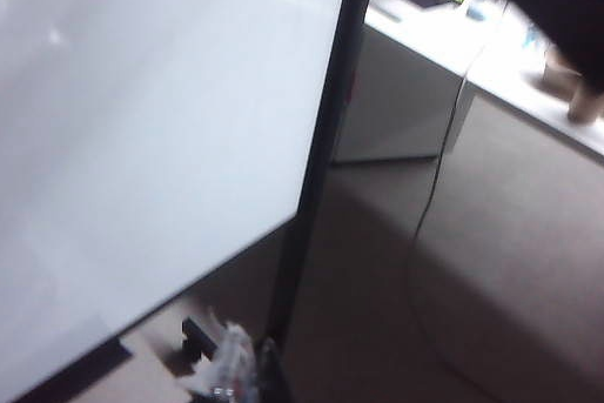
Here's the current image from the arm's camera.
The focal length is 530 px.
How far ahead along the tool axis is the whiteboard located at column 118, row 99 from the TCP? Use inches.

About 13.4 inches

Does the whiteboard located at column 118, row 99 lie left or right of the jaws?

Left

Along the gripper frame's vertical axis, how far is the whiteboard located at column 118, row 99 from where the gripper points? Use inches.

Down by 4.0 inches

